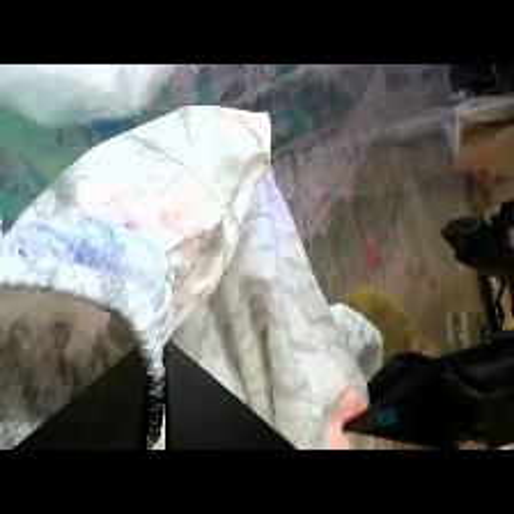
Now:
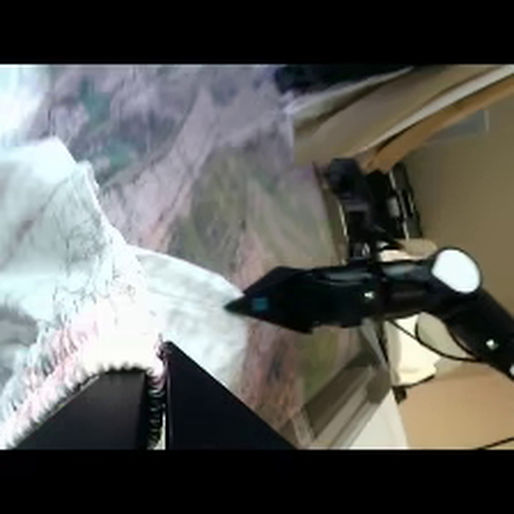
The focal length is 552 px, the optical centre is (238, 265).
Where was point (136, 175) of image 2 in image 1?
[309, 146]
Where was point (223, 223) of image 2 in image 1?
[378, 217]
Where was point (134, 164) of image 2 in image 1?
[309, 134]
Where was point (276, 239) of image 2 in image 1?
[422, 246]
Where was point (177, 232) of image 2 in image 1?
[338, 216]
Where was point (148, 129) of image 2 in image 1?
[326, 100]
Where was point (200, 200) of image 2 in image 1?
[361, 188]
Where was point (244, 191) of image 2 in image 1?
[401, 187]
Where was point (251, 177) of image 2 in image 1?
[408, 174]
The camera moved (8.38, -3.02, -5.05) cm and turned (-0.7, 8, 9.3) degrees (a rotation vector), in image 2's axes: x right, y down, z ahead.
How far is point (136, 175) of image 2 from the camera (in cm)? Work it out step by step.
Same point in image 1: (309, 146)
Lens distortion: small
Corrected for the turn = (309, 146) rotated by (0.7, -8, -9.3) degrees = (211, 136)
Shift in x = 211 - 136 = 75 px
Pixels from centre = 211 - 238 = -27 px
Depth = (focal length * move right - pixels from centre * move ahead) / shift = (552 * 8.38 - (-27) * (-5.05)) / 75 = (4625.76 - 136.35) / 75 = 4489.41 / 75 = 59.9 cm
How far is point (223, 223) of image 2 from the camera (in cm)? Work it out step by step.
Same point in image 1: (378, 217)
Lens distortion: small
Corrected for the turn = (378, 217) rotated by (0.7, -8, -9.3) degrees = (289, 196)
Shift in x = 289 - 223 = 66 px
Pixels from centre = 289 - 238 = 51 px
Depth = (focal length * move right - pixels from centre * move ahead) / shift = (552 * 8.38 - 51 * (-5.05)) / 66 = (4625.76 - (-257.55)) / 66 = 4883.31 / 66 = 74.0 cm
